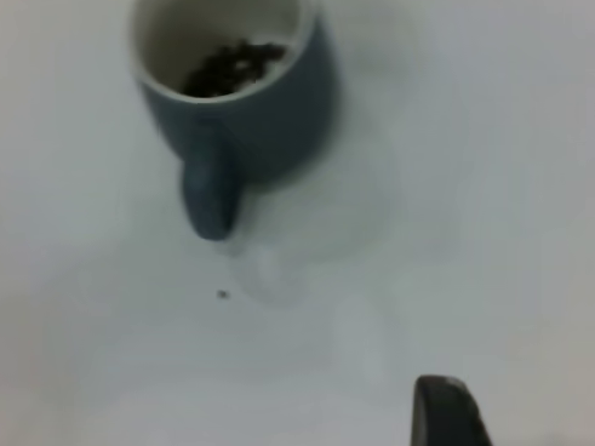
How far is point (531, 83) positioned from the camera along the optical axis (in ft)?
1.20

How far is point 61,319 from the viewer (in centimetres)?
37.1

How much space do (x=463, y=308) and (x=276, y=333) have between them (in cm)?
8.8

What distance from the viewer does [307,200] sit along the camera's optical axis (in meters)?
0.37

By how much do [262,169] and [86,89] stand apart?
0.12 metres

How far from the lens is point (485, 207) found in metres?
0.35

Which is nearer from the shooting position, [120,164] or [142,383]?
[142,383]

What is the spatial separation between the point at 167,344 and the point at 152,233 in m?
0.06

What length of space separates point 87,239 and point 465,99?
0.20 m

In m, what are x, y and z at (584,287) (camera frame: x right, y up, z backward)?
(0.128, -0.029, -0.337)

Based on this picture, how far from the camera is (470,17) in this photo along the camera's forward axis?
15.05 inches

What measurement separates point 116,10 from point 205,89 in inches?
3.56

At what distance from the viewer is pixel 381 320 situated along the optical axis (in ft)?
1.14

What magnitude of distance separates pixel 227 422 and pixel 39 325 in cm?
11.0

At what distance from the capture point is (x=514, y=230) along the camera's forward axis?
0.35m

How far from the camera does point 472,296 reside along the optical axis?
343 mm

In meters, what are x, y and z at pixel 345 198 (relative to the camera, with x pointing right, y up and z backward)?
(0.024, 0.012, -0.365)

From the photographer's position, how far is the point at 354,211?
363 mm

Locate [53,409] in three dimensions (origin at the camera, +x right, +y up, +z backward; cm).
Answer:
(-11.9, -9.1, -35.9)

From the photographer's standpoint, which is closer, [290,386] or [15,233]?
[290,386]

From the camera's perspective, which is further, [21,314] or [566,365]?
[21,314]
